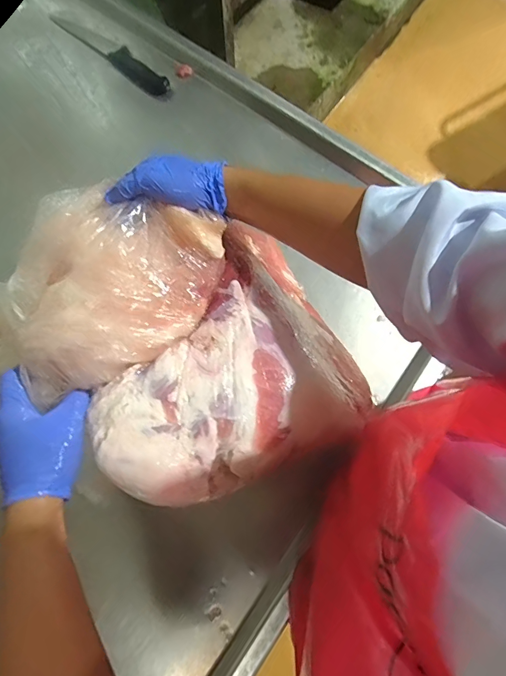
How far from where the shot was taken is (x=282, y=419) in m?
0.380

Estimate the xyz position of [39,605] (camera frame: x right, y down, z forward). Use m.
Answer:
(-0.158, 0.197, 0.310)

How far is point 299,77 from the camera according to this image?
4.985 feet

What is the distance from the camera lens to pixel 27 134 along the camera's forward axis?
0.740 meters

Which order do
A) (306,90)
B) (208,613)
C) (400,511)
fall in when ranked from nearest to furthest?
(400,511) → (208,613) → (306,90)

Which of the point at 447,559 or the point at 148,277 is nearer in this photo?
the point at 447,559

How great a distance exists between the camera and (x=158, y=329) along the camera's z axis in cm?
38.4

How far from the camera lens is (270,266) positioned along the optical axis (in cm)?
49.9

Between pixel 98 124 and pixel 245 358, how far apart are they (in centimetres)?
62.3

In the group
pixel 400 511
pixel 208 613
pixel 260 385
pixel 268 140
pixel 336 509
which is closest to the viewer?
pixel 400 511

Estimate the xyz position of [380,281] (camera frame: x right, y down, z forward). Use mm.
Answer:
(104, -46, 319)

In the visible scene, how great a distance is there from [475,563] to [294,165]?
69.2cm

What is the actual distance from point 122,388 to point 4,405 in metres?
0.111

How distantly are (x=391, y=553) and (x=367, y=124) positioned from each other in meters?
1.919

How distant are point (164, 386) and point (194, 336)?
56 mm

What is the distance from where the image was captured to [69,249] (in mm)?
393

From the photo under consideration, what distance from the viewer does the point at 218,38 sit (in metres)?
1.323

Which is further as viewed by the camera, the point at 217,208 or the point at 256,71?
the point at 256,71

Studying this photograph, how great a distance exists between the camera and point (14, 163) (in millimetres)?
734

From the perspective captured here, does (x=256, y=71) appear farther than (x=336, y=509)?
Yes

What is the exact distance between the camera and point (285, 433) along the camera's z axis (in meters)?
0.385

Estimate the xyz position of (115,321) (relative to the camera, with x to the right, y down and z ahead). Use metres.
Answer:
(-0.126, -0.016, 0.372)

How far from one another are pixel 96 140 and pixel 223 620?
0.805 m
